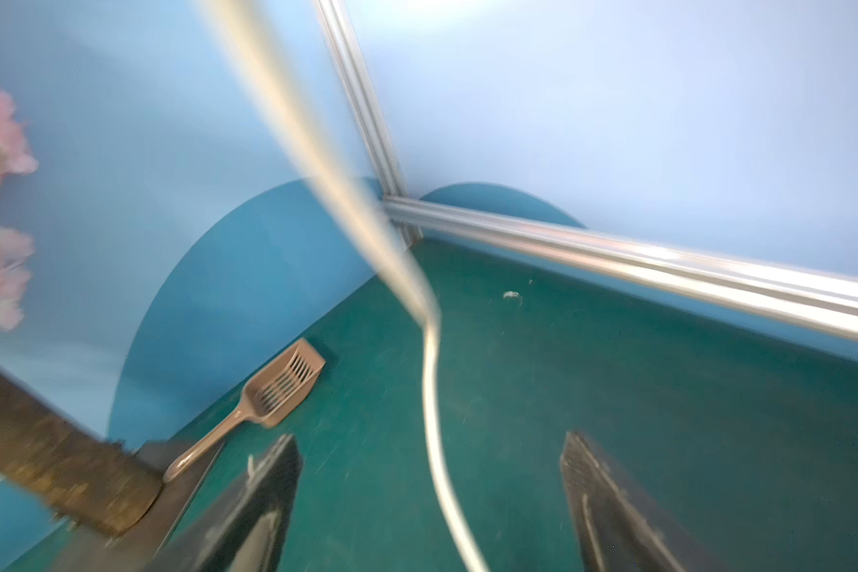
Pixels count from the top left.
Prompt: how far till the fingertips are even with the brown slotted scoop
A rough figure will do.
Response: 273 mm

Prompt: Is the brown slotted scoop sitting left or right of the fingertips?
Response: Left

